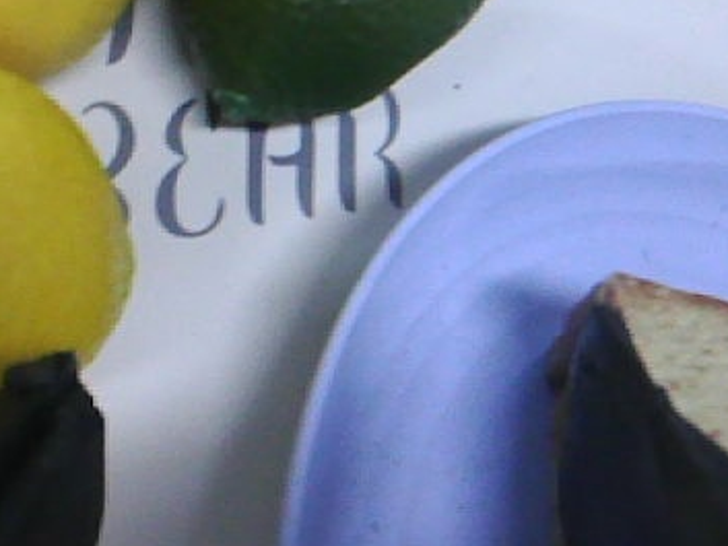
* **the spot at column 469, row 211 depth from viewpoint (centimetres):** 21.2
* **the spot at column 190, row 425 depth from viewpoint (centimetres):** 18.2
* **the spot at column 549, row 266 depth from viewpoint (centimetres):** 22.9
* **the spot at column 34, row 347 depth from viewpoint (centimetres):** 13.0
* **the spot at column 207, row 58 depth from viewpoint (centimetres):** 18.2
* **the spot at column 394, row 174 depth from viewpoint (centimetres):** 22.2
